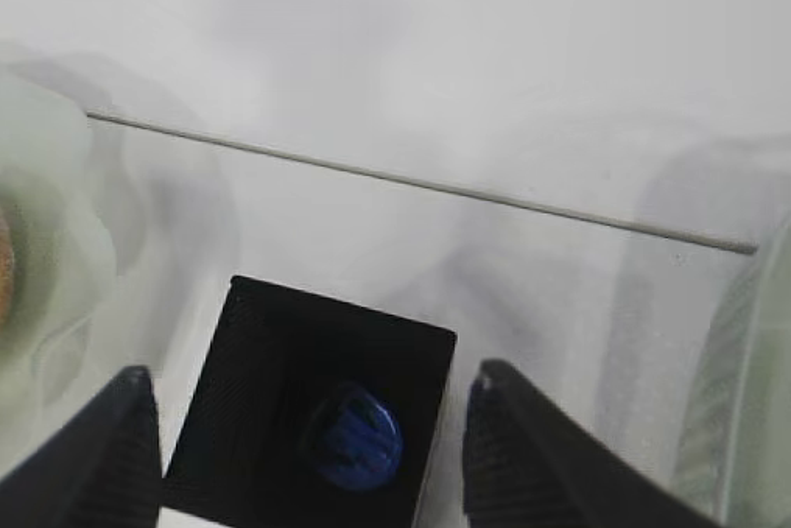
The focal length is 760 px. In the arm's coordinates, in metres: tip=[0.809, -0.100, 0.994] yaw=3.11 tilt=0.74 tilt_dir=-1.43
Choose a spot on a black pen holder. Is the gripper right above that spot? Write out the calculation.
Black pen holder: at (313, 424)
Where the gripper would land: (373, 425)
Gap right in the picture ≈ -0.023 m
Gap up in the picture ≈ 0.001 m
Picture right, in the arm's axes = (cos(yaw), sin(yaw)) = (cos(3.11), sin(3.11)) = (-1.000, 0.032)
Picture up, in the arm's axes = (-sin(yaw), cos(yaw)) = (-0.032, -1.000)
Move = gap right × picture right + gap up × picture up = -0.023 × (-1.000, 0.032) + 0.001 × (-0.032, -1.000) = (0.023, -0.002) m
Target = tip + move = (0.809, -0.100) + (0.023, -0.002) = (0.832, -0.102) m
Distance to move = √(0.023² + (-0.002)²) = 0.023 m
Lined up (within 0.02 m)? 0.023 ≥ 0.02, so no
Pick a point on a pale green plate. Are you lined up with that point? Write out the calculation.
Pale green plate: at (80, 215)
Where the gripper would land: (373, 425)
Gap right in the picture ≈ -0.121 m
Gap up in the picture ≈ 0.088 m
Picture right, in the arm's axes = (cos(yaw), sin(yaw)) = (cos(3.11), sin(3.11)) = (-1.000, 0.032)
Picture up, in the arm's axes = (-sin(yaw), cos(yaw)) = (-0.032, -1.000)
Move = gap right × picture right + gap up × picture up = -0.121 × (-1.000, 0.032) + 0.088 × (-0.032, -1.000) = (0.118, -0.092) m
Target = tip + move = (0.809, -0.100) + (0.118, -0.092) = (0.927, -0.192) m
Distance to move = √(0.118² + (-0.092)²) = 0.150 m
Lined up (within 0.02 m)? 0.150 ≥ 0.02, so no
